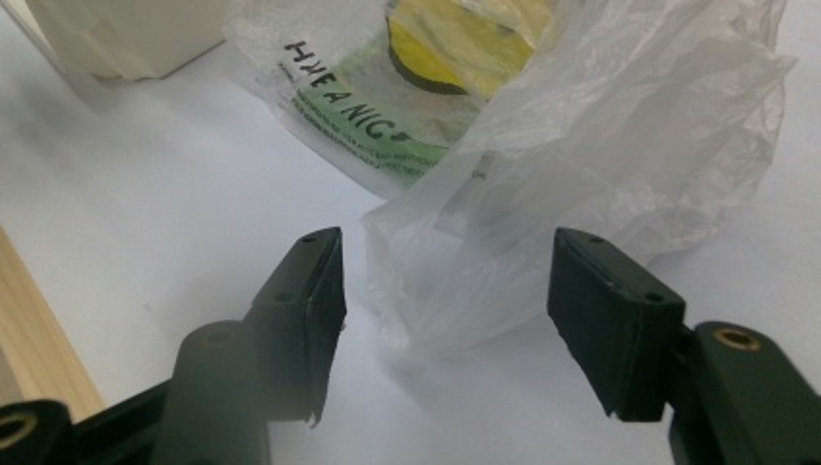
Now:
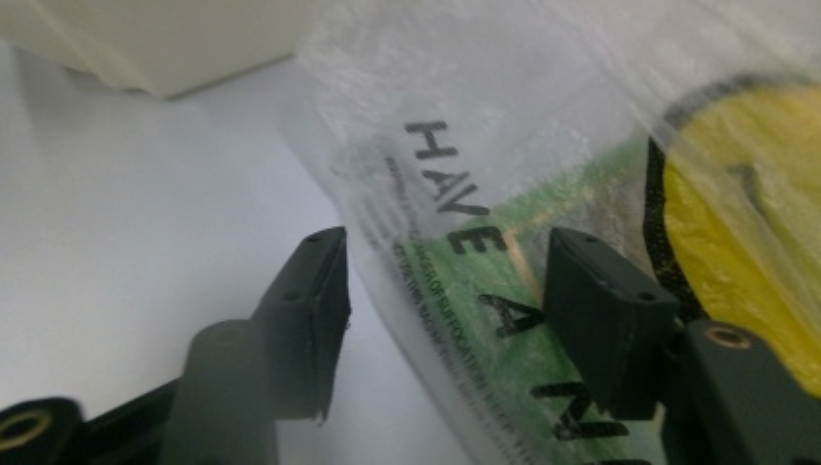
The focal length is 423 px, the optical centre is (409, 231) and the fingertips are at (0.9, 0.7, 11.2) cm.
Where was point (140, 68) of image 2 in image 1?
[145, 60]
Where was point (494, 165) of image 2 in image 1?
[328, 51]
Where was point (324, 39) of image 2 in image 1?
[233, 14]
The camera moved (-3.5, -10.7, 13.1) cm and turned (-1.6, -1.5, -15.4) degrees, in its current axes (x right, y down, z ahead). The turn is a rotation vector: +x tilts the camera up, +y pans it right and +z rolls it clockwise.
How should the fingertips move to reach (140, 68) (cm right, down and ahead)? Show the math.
Same point in image 1: (145, 60)
Lens distortion: small
With the camera's turn undone = (145, 60) rotated by (1.6, 1.5, 15.4) degrees = (213, -14)
Parallax in y = -14 − 68 = -82 px
Pixels from centre = -14 − 231 = -245 px
Depth = (focal length × move down − pixels from centre × move ahead) / parallax = (423 × (-10.7) − (-245) × 13.1) / (-82) = (-4526.1 − (-3209.5)) / (-82) = -1316.6 / (-82) = 16.1 cm
Right of the camera ≈ -10.4 cm
Down from the camera ≈ -6.3 cm
Offset = (right, down, depth) − fingertips = (-10.4, -6.3, 16.1) − (0.9, 0.7, 11.2) = (-11.3, -7.0, 4.9) cm
Between the fingers? no
